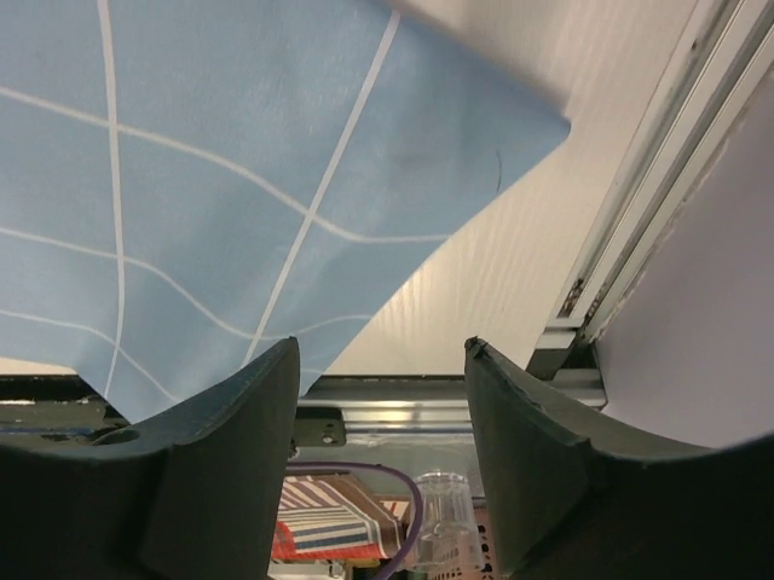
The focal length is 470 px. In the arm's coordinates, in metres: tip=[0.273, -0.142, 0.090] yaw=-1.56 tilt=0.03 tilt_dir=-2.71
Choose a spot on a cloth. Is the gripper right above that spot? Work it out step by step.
Cloth: pixel (232, 174)
Going straight down, the gripper lands at: (379, 182)
Error right in the image ≈ -0.060 m
Error up in the image ≈ 0.004 m
Image right, in the arm's axes = (cos(yaw), sin(yaw)) = (cos(-1.56), sin(-1.56)) = (0.011, -1.000)
Image up, in the arm's axes = (-sin(yaw), cos(yaw)) = (1.000, 0.011)
Move = error right * image right + error up * image up = -0.060 * (0.011, -1.000) + 0.004 * (1.000, 0.011) = (0.003, 0.060) m
Goal = tip + move = (0.273, -0.142) + (0.003, 0.060) = (0.276, -0.082) m
Length of the move = sqrt(0.003^2 + 0.060^2) = 0.060 m
Lined up (within 0.02 m)? 0.060 >= 0.02, so no
